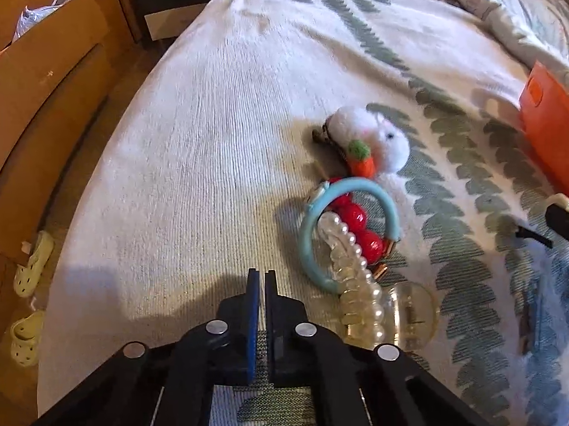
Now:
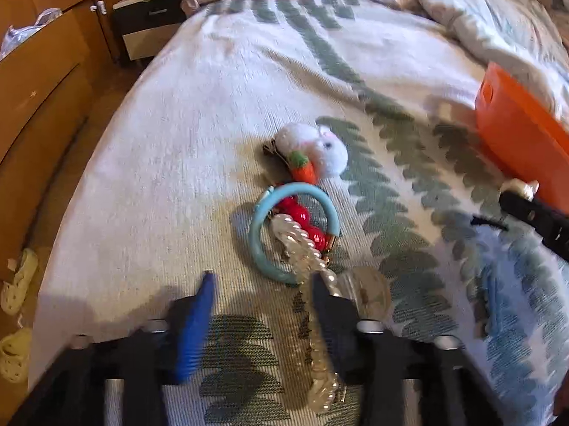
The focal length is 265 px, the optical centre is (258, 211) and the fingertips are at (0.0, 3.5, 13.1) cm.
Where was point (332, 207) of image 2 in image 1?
[393, 207]
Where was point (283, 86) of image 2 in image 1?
[328, 66]
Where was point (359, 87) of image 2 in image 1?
[407, 74]
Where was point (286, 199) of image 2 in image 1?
[342, 196]
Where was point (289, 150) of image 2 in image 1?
[348, 139]
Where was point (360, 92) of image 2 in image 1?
[409, 80]
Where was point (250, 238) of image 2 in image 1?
[301, 239]
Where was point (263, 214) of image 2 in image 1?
[318, 212]
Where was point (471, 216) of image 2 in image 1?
[520, 226]
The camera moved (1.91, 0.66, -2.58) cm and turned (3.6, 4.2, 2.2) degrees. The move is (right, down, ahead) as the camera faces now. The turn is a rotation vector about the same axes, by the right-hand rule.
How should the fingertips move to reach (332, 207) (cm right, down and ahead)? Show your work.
Same point in image 1: (393, 207)
Lens distortion: too large to triangulate
Estimated depth ~ 16.8 cm
Right of the camera = (x - centre x) * depth / focal length = (332 - 258) * 16.8 / 265 = 4.7 cm
Down from the camera = (y - centre y) * depth / focal length = (207 - 211) * 16.8 / 265 = -0.3 cm
Offset = (right, down, depth) - fingertips = (4.7, -0.3, 16.8) - (0.0, 3.5, 13.1) = (4.7, -3.8, 3.7) cm
Between the fingers? no
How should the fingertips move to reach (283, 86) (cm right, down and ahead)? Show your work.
Same point in image 1: (328, 66)
Lens distortion: too large to triangulate
Estimated depth ~ 27.0 cm
Right of the camera ~ 2.8 cm
Down from the camera ~ -13.9 cm
Offset = (right, down, depth) - fingertips = (2.8, -13.9, 27.0) - (0.0, 3.5, 13.1) = (2.8, -17.4, 13.9) cm
Between the fingers? no
